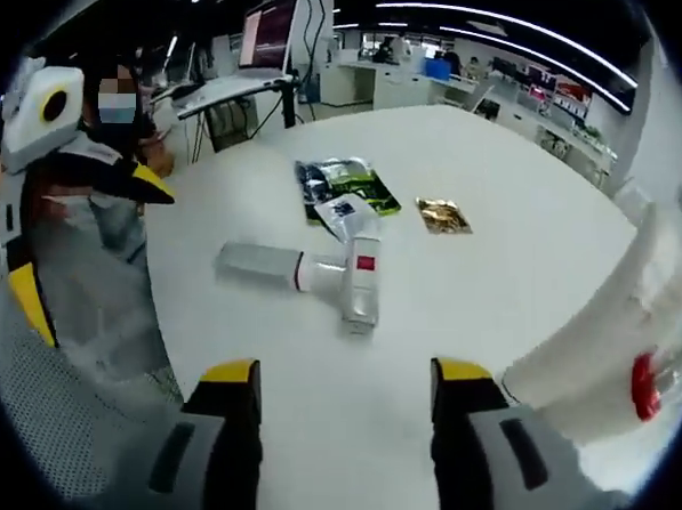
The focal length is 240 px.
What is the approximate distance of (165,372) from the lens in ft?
0.497

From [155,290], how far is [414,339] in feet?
0.876

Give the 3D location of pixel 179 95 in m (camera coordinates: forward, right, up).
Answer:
(0.452, -0.462, 0.454)

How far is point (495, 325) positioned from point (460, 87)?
2.702 meters

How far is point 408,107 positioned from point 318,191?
64.3 centimetres

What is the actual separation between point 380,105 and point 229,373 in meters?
3.113

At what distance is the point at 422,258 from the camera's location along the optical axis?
24.2 cm

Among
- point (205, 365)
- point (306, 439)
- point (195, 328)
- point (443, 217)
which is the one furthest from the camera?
point (443, 217)

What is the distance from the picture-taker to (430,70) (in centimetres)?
198.1

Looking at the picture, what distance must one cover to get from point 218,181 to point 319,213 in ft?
0.668

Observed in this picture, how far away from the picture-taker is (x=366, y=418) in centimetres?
14.0

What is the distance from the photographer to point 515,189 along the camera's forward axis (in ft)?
1.179

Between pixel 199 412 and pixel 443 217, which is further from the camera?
pixel 443 217

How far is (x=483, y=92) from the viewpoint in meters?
1.372

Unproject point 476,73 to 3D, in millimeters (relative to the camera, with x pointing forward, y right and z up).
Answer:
(3269, 2767, 3756)

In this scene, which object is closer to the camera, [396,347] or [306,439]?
[306,439]

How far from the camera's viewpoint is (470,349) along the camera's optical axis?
6.78 inches

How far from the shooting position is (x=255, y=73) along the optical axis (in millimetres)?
478

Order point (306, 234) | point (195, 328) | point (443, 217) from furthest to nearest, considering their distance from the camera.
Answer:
point (443, 217)
point (306, 234)
point (195, 328)

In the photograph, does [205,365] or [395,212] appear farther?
[395,212]

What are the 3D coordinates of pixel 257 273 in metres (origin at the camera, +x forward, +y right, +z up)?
(0.204, -0.074, -0.016)

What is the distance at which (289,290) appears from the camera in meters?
0.214

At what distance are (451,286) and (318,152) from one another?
0.332 m
